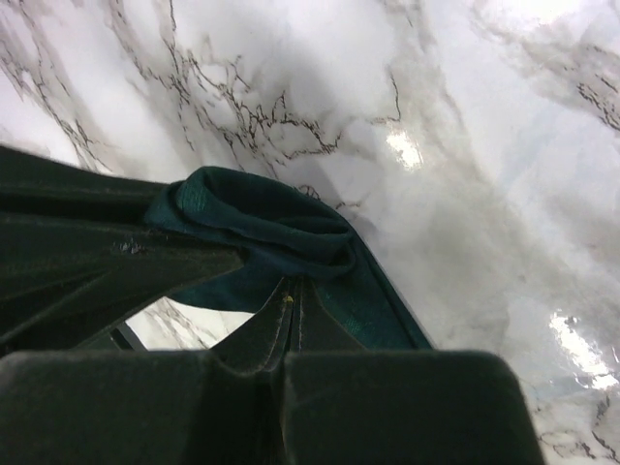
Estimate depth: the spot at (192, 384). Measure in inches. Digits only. 1.3
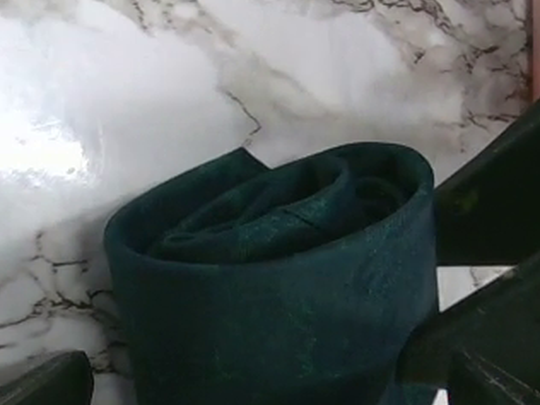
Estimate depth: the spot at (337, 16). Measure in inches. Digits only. 8.4
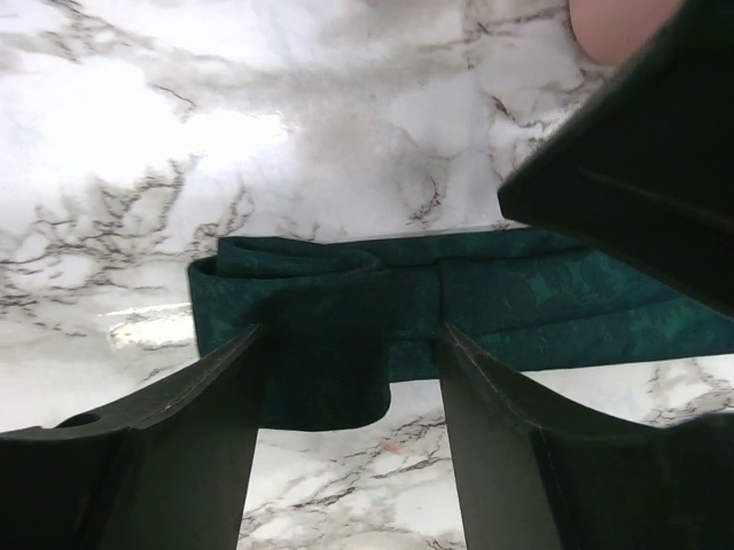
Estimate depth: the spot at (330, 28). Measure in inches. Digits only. 6.6
